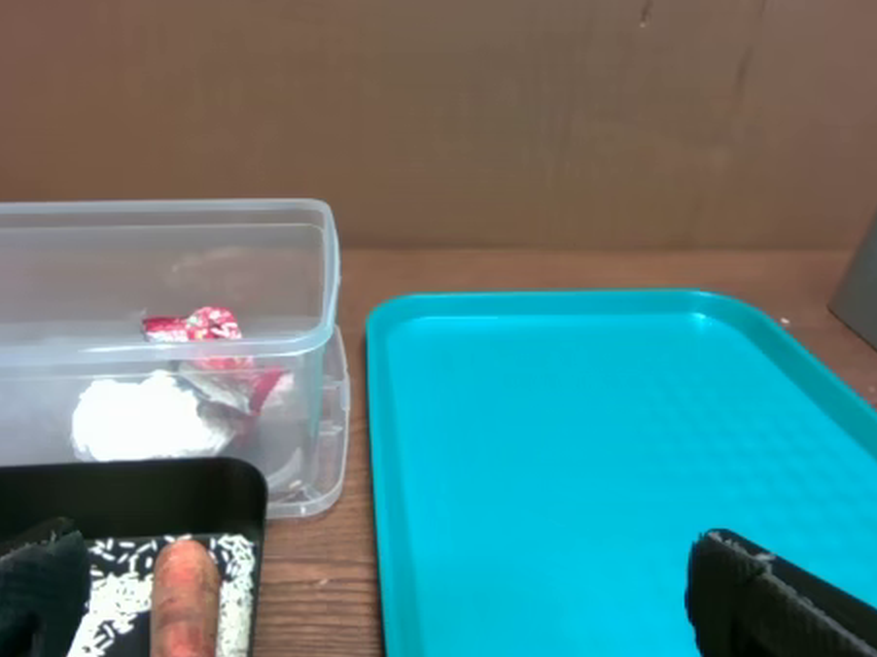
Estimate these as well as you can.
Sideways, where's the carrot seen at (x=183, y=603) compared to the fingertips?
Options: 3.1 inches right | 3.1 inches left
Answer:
3.1 inches left
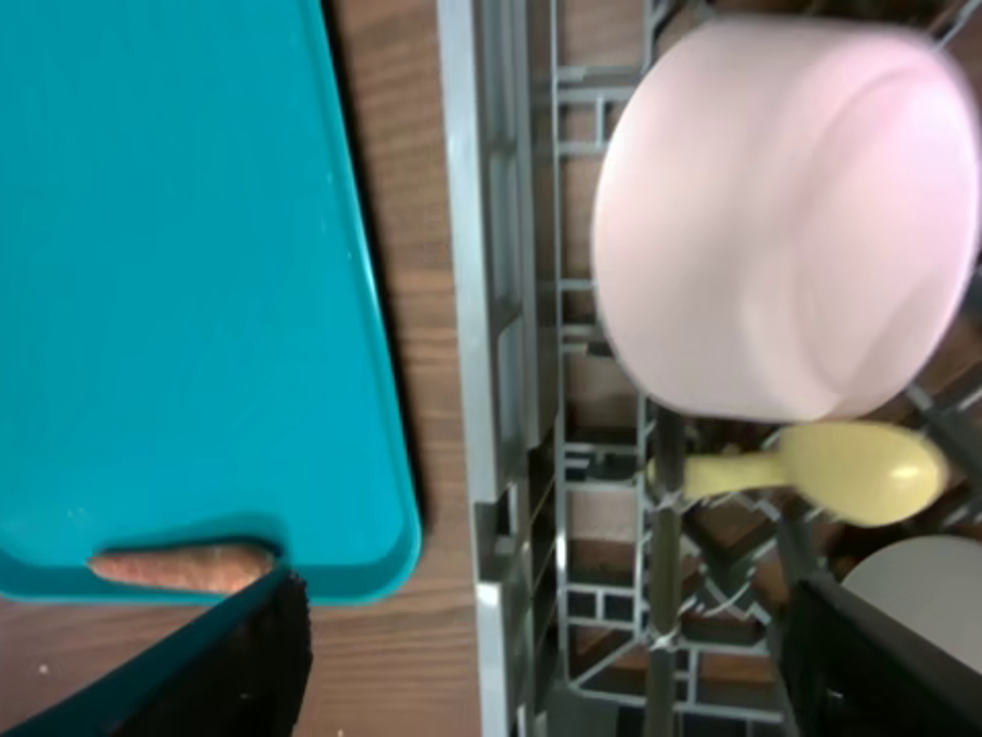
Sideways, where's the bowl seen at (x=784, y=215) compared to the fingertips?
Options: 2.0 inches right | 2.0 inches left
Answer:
2.0 inches right
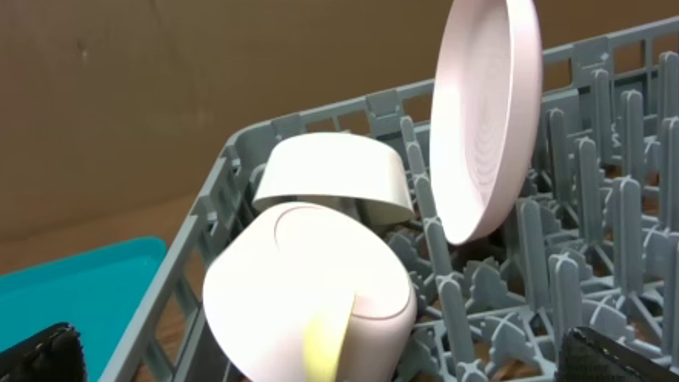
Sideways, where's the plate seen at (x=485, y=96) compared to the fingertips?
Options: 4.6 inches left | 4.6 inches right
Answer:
4.6 inches right
